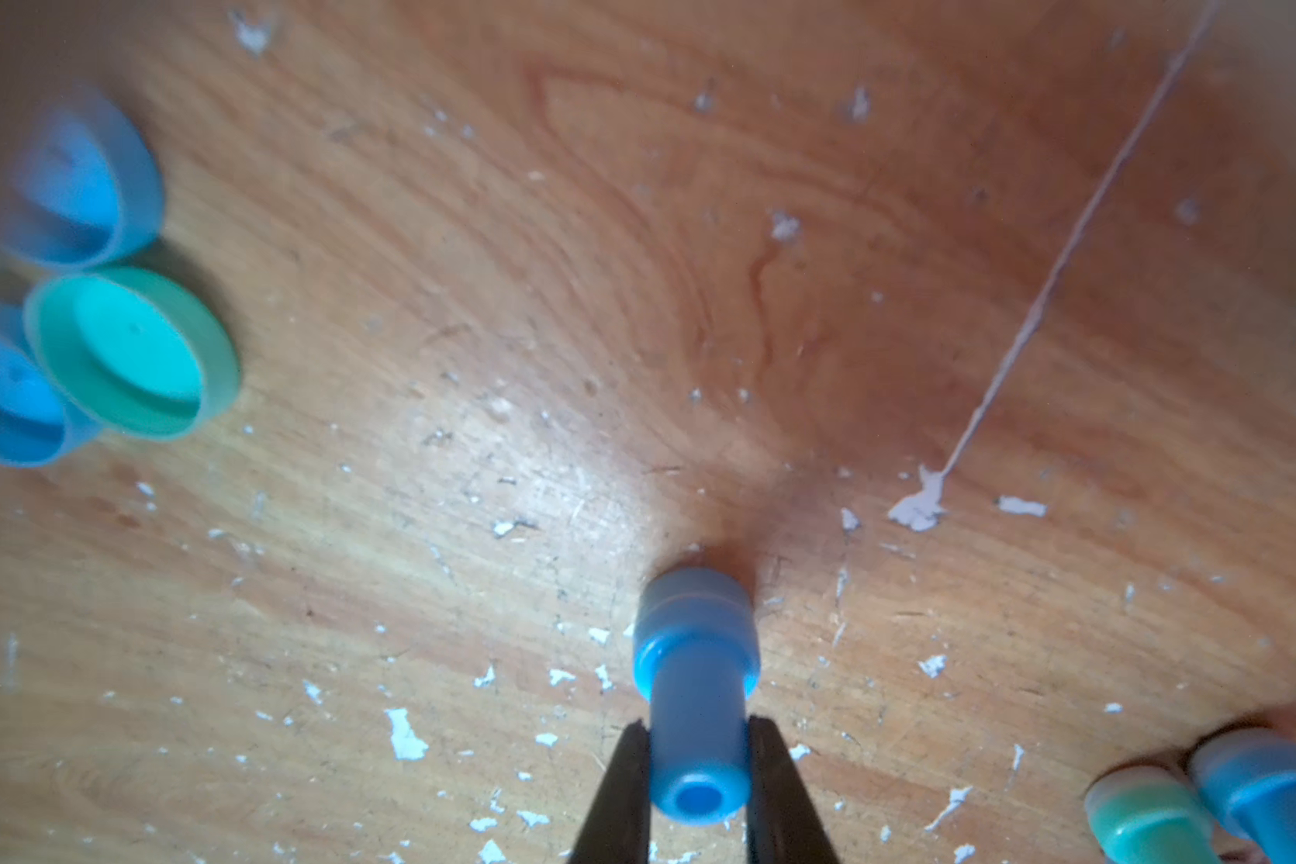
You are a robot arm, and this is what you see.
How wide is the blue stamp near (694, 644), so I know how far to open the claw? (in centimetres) 2.0 centimetres or so.
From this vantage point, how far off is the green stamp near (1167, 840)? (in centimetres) 13.0 centimetres from the camera.
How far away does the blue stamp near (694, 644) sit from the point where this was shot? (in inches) Estimated at 3.9 inches.
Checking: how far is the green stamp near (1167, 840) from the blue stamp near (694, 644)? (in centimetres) Straight line: 13.4 centimetres.
